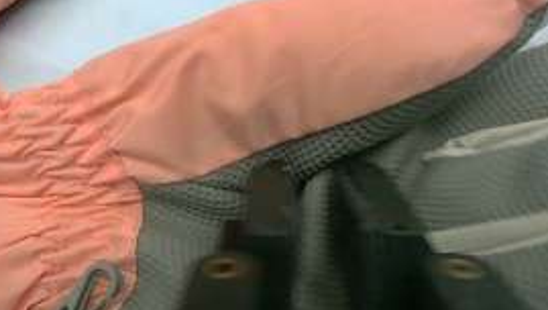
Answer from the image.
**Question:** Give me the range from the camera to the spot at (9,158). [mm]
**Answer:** 109 millimetres

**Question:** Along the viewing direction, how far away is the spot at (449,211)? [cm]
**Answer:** 11.5 centimetres

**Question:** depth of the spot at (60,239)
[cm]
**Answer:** 10.9 centimetres

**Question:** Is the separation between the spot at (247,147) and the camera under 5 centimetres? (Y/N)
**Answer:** N

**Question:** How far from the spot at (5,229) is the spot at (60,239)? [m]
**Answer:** 0.012 metres

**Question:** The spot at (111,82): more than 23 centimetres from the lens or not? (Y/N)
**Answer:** N

